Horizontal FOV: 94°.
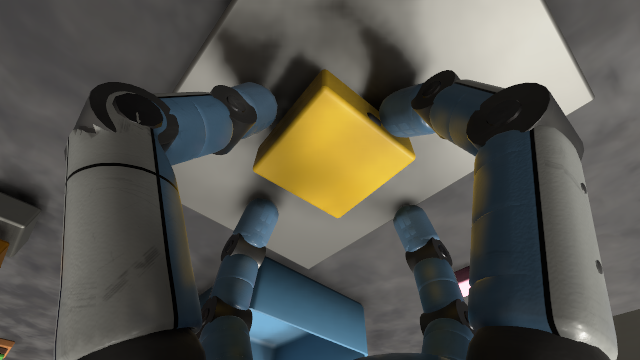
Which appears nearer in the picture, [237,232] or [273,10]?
[273,10]

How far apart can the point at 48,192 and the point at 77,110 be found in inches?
3.42

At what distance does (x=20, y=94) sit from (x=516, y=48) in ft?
0.798

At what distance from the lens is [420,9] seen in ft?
0.339

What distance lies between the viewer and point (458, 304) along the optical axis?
12.3 cm

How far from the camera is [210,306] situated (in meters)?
0.126

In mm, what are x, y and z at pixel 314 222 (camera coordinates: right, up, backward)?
(-3, -25, -178)

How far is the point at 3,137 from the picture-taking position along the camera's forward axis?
0.186 meters

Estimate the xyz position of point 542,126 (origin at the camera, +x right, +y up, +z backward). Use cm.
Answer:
(4.3, 1.0, -5.9)

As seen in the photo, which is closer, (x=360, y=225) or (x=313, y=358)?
(x=360, y=225)

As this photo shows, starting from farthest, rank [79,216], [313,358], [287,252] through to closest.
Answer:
[313,358] > [287,252] > [79,216]

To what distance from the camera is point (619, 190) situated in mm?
206

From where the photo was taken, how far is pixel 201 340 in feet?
0.374

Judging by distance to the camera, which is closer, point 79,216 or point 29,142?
point 79,216

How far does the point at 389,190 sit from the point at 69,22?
17.4 centimetres

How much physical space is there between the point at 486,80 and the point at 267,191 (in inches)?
4.44

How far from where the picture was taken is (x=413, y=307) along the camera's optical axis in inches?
12.73

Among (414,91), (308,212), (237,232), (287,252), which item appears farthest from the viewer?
(287,252)

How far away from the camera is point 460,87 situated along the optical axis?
0.283 ft

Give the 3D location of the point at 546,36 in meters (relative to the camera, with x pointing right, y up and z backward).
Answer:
(0.081, 0.051, -0.108)

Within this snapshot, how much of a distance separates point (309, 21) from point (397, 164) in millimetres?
64

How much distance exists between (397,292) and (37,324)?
0.433 m

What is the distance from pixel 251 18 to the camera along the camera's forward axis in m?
0.106
